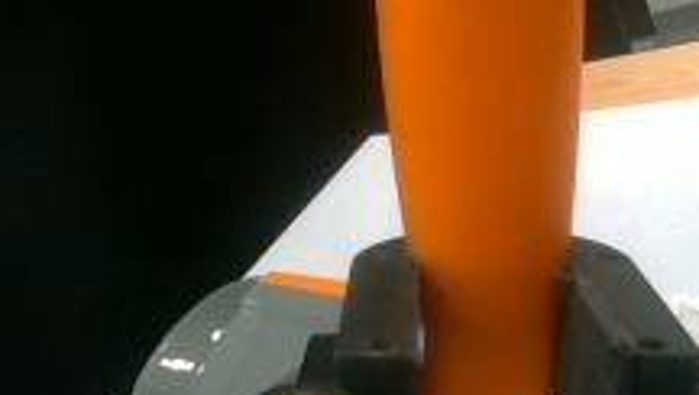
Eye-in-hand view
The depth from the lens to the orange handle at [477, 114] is 83 mm.
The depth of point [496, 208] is 86 mm.
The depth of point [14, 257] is 720 mm.
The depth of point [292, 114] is 898 mm.
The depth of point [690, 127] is 373 mm.
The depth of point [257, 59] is 872 mm.
